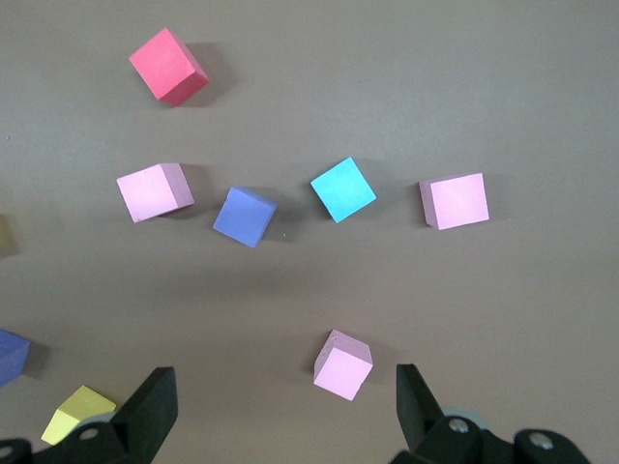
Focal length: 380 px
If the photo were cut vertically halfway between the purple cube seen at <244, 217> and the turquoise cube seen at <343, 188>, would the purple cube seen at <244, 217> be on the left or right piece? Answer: left
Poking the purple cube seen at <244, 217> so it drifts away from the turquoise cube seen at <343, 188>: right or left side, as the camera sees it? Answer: right
